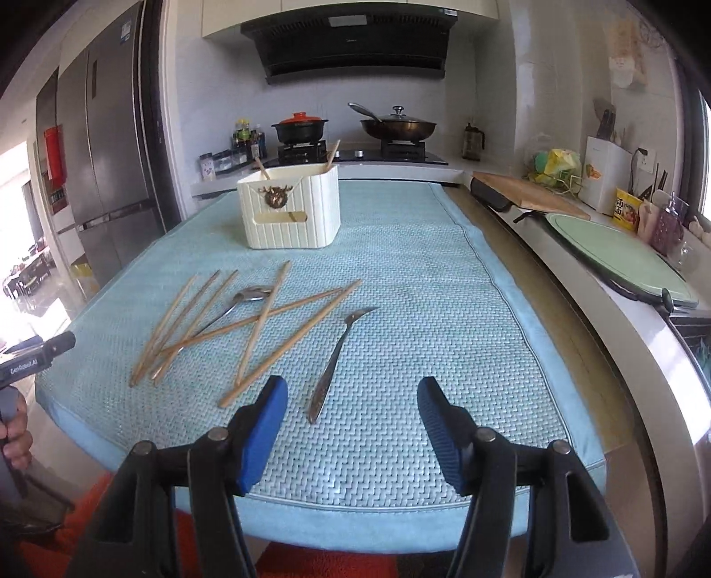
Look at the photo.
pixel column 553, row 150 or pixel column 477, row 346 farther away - pixel column 553, row 150
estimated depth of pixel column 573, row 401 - 19 centimeters
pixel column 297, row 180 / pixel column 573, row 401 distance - 45 centimeters
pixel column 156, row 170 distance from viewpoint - 77 centimeters
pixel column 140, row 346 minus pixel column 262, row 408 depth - 19 centimeters
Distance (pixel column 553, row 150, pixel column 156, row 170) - 141 centimeters
